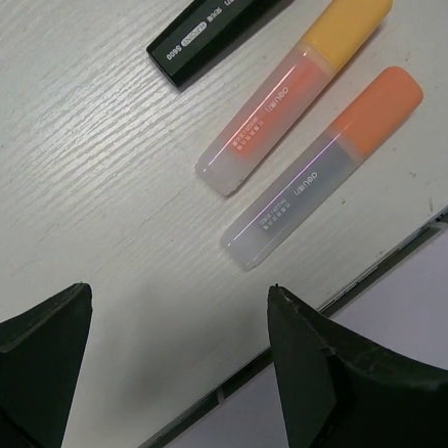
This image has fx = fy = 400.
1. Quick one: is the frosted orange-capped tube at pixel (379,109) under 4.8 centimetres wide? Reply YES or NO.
YES.
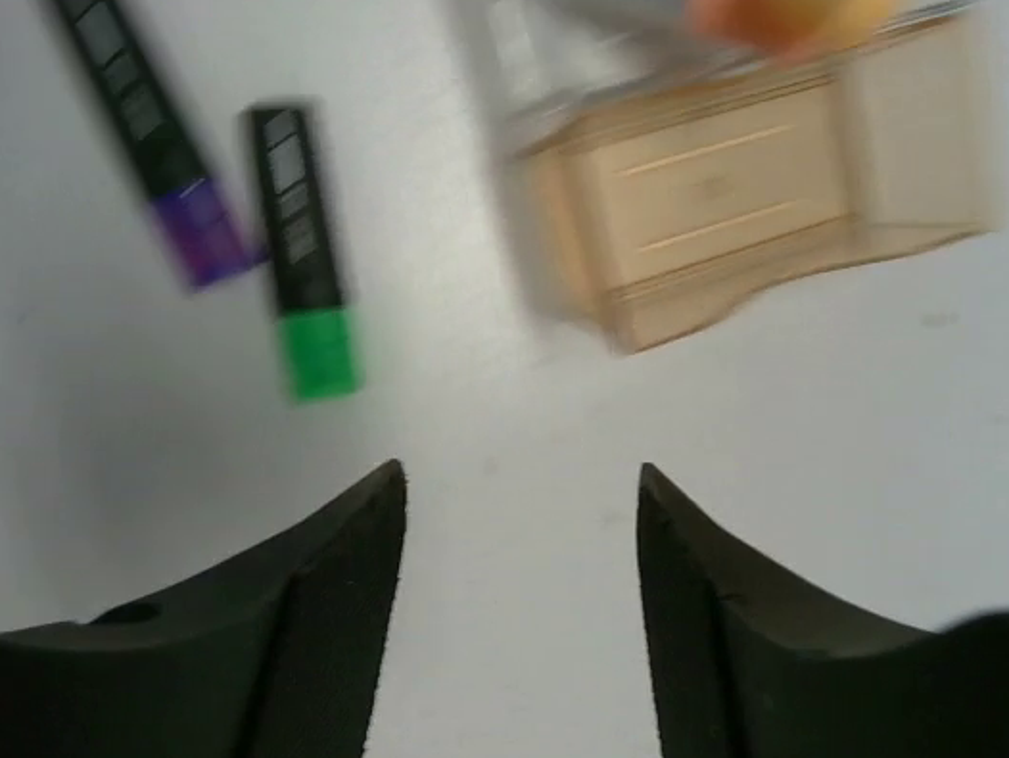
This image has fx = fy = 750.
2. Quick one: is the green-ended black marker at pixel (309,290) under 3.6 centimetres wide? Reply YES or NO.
YES.
